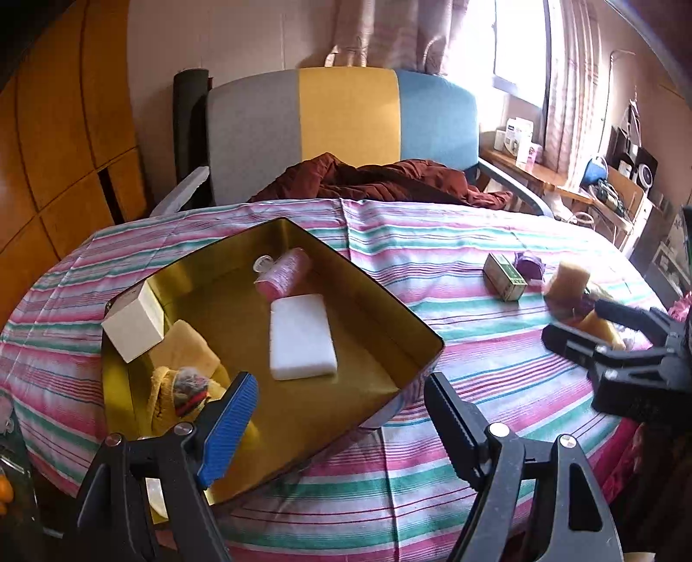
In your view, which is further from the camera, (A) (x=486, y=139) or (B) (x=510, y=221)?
(A) (x=486, y=139)

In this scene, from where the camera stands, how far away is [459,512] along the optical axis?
14.2 centimetres

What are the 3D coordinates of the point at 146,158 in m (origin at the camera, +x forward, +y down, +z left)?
(0.969, -0.759, 1.022)

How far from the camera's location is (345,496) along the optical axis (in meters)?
0.16

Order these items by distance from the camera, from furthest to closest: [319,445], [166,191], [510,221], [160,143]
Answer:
1. [166,191]
2. [160,143]
3. [510,221]
4. [319,445]

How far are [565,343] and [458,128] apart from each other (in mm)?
1119

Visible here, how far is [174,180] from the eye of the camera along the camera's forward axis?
108.9 centimetres

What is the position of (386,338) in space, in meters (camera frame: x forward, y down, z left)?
(0.263, 0.037, -0.047)

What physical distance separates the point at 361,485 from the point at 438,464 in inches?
2.51

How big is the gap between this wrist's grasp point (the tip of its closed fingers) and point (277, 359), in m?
0.11

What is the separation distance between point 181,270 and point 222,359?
0.14 meters

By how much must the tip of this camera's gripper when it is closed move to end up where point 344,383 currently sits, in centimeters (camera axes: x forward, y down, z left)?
(10.0, 3.9, -0.4)

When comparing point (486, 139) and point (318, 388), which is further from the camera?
point (486, 139)

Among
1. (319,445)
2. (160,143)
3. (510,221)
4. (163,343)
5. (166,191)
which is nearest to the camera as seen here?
(319,445)

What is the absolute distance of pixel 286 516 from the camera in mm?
147

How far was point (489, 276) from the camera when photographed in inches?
13.47

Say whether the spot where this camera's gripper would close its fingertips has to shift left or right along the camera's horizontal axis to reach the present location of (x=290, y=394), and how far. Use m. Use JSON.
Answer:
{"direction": "left", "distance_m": 0.044}

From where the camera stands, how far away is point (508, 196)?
666mm

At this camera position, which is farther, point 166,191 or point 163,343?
point 166,191

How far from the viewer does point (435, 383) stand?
0.10m

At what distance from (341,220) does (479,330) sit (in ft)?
0.95

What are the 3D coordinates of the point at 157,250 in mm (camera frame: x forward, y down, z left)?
(408, -96, 344)

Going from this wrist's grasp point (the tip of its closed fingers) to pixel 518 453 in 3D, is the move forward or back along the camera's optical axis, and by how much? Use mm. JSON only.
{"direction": "back", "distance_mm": 74}

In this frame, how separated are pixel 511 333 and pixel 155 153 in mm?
1574

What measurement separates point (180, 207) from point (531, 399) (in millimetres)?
923

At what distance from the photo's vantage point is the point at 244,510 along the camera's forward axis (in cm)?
14.7

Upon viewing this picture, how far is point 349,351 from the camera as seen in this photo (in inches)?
10.03
